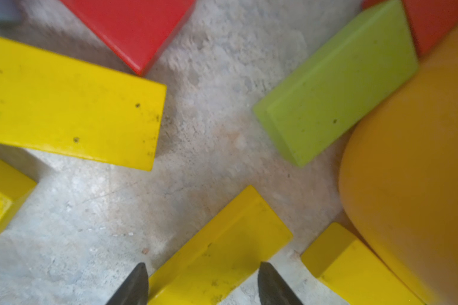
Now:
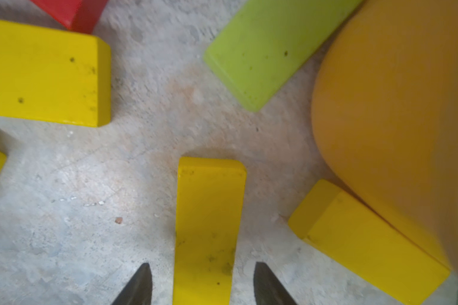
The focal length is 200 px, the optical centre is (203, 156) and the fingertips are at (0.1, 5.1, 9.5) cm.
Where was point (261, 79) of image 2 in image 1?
[310, 141]
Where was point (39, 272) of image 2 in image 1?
[54, 299]
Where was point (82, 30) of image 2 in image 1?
[146, 71]
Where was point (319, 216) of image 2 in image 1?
[334, 259]
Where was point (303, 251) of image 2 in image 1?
[309, 282]
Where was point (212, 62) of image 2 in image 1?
[269, 120]
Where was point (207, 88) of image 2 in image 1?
[251, 135]
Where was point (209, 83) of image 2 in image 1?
[253, 130]
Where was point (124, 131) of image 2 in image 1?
[165, 167]
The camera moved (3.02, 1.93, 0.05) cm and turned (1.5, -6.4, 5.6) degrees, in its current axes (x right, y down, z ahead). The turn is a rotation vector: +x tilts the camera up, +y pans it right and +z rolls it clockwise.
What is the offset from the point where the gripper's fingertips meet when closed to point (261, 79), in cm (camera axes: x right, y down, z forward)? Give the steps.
Same point in image 1: (310, 141)
Lens distortion: small
Corrected for the turn = (310, 141) rotated by (-1.5, 6.4, -5.6) degrees = (338, 133)
Shift in x = 338 − 261 = 77 px
Pixels from centre = 338 − 203 = 135 px
Depth = (focal length × move right − pixels from centre × move ahead) / shift = (200 × 3.02 − 135 × 0.05) / 77 = (604 − 6.75) / 77 = 597.25 / 77 = 7.8 cm
Right of the camera ≈ 2.2 cm
Down from the camera ≈ -2.8 cm
Offset = (right, down, depth) − fingertips = (2.2, -2.8, 7.8) − (0.1, 5.1, 9.5) = (2.1, -7.9, -1.7) cm
Is that point where the fingertips would close? no
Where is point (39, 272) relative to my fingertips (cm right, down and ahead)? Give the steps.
Same point in image 1: (54, 299)
Lens distortion: small
Corrected for the turn = (54, 299) rotated by (-1.5, 6.4, -5.6) degrees = (97, 309)
Shift in x = 97 − 39 = 58 px
Pixels from centre = 97 − 203 = -106 px
Depth = (focal length × move right − pixels from centre × move ahead) / shift = (200 × 3.02 − (-106) × 0.05) / 58 = (604 − (-5.3)) / 58 = 609.3 / 58 = 10.5 cm
Right of the camera ≈ -8.6 cm
Down from the camera ≈ 5.7 cm
Offset = (right, down, depth) − fingertips = (-8.6, 5.7, 10.5) − (0.1, 5.1, 9.5) = (-8.7, 0.6, 1.0) cm
Is that point where the fingertips would close? no
